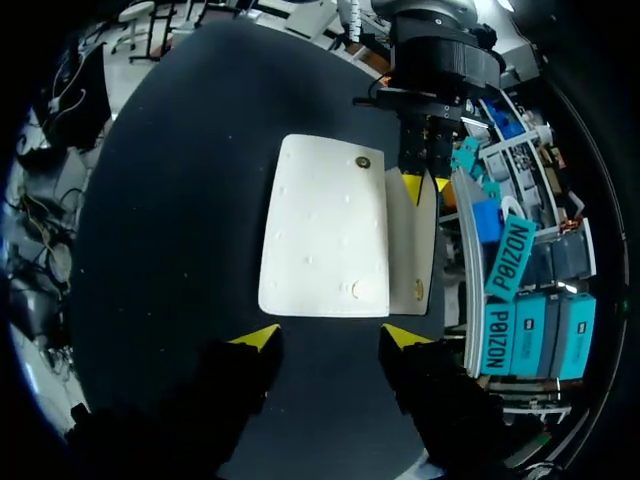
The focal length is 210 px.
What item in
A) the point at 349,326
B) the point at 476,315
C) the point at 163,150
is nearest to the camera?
the point at 163,150

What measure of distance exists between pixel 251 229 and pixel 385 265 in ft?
0.508

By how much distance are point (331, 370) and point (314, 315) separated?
0.420 feet

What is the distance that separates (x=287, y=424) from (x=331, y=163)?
336 mm

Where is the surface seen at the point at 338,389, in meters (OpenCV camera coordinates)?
(0.011, 0.205, 0.257)

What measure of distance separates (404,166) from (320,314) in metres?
0.159

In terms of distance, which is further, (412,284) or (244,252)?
(244,252)

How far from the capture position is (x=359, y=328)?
29.7 centimetres

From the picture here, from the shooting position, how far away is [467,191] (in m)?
0.809

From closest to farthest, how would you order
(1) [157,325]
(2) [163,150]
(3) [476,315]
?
1. (1) [157,325]
2. (2) [163,150]
3. (3) [476,315]

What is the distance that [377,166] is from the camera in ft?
0.789

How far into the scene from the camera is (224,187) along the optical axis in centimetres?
21.9

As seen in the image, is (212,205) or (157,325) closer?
(157,325)

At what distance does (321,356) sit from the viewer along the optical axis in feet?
0.832

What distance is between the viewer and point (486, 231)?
2.426 ft

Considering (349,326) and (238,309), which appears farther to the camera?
(349,326)

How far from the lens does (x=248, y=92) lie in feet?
0.825

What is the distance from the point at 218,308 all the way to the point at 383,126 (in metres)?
0.500

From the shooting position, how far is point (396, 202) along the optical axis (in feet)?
0.785

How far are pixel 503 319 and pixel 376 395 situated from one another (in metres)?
0.758

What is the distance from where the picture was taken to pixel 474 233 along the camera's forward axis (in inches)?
30.75

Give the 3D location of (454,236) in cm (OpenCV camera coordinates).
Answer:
(87.9, -8.2, 132.5)

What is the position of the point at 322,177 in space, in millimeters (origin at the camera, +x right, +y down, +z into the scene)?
(-9, -77, 221)
